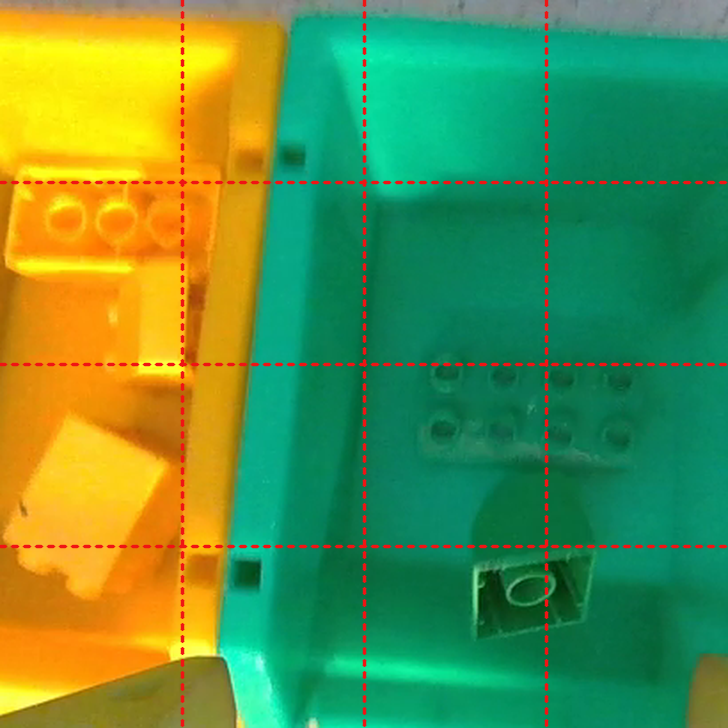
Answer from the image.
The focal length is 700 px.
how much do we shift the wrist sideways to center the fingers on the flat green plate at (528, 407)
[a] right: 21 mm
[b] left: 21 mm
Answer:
[a]
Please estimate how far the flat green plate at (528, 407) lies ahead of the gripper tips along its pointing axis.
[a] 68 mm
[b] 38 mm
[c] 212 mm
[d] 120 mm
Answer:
[d]
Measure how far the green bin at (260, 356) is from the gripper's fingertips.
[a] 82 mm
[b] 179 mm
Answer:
[a]
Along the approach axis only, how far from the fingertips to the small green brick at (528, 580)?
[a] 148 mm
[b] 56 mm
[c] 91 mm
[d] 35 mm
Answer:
[c]
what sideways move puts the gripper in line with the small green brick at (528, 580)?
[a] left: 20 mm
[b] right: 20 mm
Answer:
[b]
